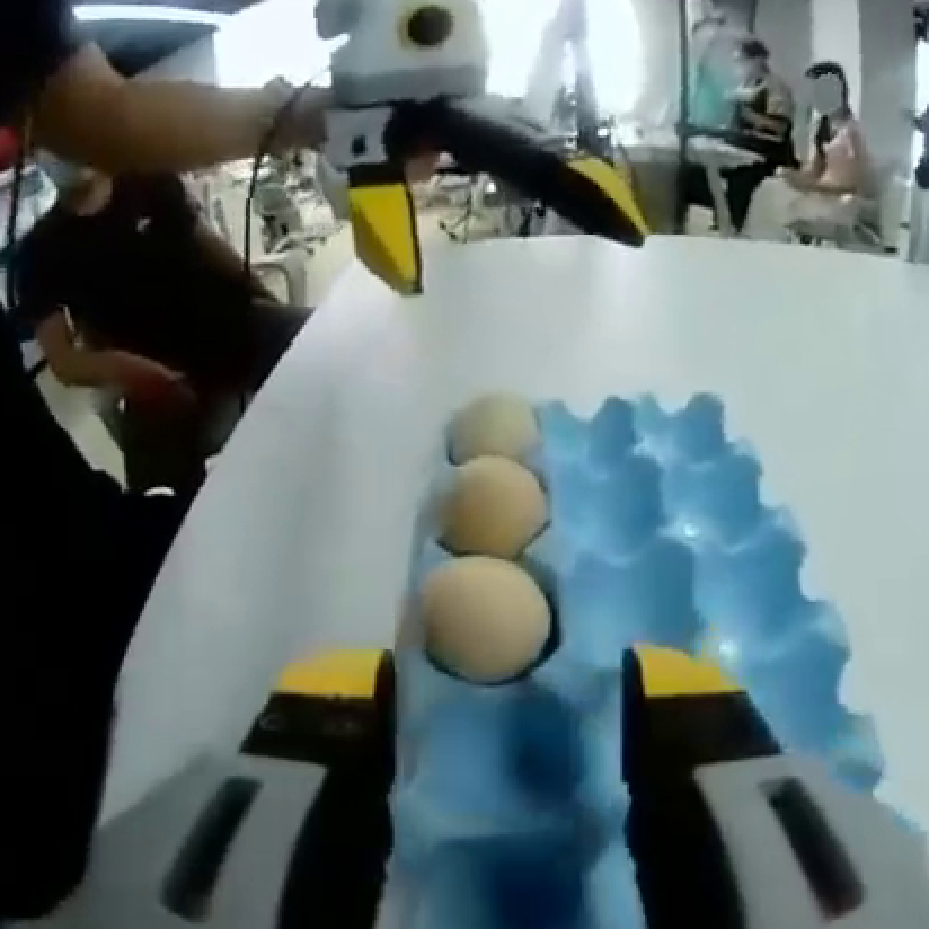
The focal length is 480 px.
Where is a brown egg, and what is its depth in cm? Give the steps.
Pixel: (494, 425)
Opposite edges: (450, 431), (537, 424)
Span in pixels = sqrt((537 - 450)^2 + (431 - 424)^2) = 87 px
True span: about 3.9 cm
Depth = focal length * true span / span in pixels = 480 * 3.9 / 87 = 21.5 cm
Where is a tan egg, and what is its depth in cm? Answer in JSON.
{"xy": [485, 612], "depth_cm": 12.8}
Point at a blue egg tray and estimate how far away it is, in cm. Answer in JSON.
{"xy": [661, 549], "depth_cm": 15.6}
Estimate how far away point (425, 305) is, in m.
0.41
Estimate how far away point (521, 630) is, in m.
0.13
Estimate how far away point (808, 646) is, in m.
0.12
